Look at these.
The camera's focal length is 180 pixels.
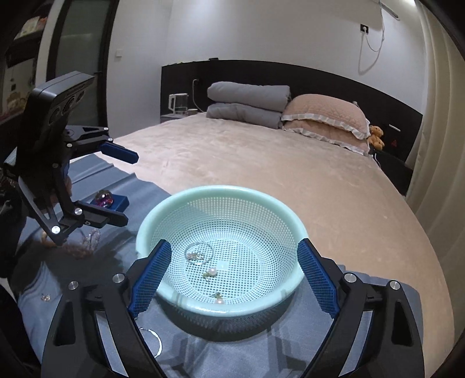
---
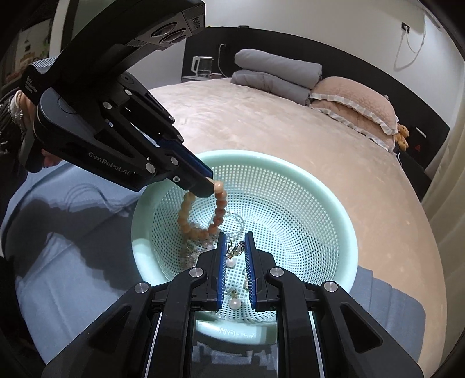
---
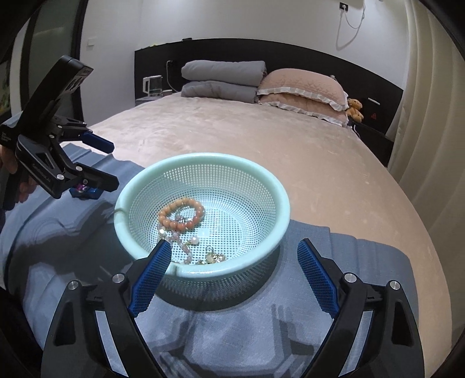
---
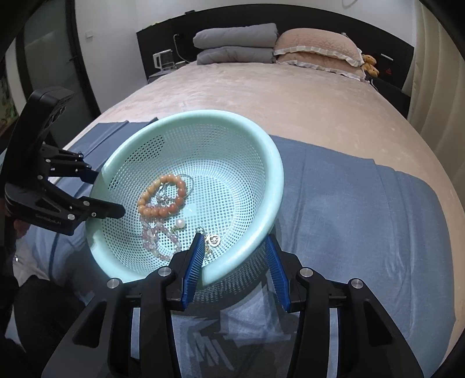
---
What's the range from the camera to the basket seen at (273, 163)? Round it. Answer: 6 inches
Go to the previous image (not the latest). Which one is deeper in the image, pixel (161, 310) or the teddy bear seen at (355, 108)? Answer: the teddy bear seen at (355, 108)
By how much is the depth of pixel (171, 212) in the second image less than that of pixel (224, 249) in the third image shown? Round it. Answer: 2 inches
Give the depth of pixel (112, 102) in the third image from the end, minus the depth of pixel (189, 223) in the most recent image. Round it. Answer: -4 inches
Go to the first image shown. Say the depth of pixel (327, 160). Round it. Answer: 28 inches
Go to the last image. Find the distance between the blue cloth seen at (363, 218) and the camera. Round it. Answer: 7 inches
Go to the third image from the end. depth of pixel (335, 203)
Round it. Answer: 7 inches
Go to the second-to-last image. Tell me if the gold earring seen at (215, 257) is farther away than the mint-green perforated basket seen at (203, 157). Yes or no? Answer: no
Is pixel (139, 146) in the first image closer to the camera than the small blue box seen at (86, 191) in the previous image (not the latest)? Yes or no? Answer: no
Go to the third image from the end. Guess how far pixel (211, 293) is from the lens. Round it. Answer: 3 inches
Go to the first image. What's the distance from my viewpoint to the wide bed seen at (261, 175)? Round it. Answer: 19 inches
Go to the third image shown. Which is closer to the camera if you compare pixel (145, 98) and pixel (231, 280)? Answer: pixel (231, 280)
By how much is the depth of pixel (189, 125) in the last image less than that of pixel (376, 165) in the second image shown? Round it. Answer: 12 inches
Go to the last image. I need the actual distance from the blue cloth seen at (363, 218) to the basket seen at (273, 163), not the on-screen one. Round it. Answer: 6 inches
